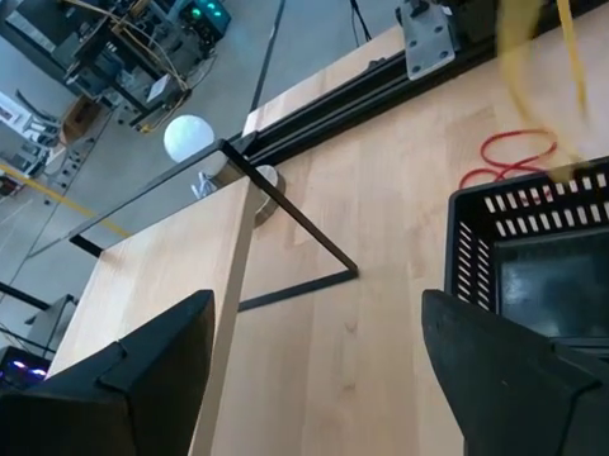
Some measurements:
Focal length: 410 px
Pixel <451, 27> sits 451 millimeters from the camera.
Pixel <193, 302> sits 95 millimeters from the camera.
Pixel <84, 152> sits 5004 millimeters from the camera.
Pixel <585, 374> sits 65 millimeters from the camera.
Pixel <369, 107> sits 493 millimeters from the camera.
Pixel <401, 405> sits 290 millimeters from the camera.
